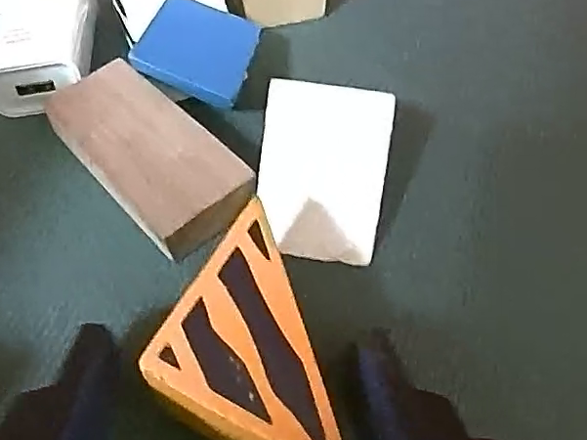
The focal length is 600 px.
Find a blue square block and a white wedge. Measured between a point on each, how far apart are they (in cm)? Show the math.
Blue square block: pixel (196, 49), depth ≈ 16.3 cm
White wedge: pixel (329, 163), depth ≈ 14.3 cm
Offset across the image ≈ 4.6 cm
Depth offset = 16.3 − 14.3 = 2.0 cm
Straight-line distance = √(offset across the image² + depth offset²) = √(4.6² + 2.0²) = 5.0 cm
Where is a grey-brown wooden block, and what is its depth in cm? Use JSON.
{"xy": [147, 163], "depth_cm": 14.8}
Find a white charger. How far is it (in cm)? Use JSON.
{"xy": [36, 63], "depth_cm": 16.5}
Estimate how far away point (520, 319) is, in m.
0.131
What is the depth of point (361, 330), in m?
0.132
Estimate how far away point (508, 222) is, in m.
0.148
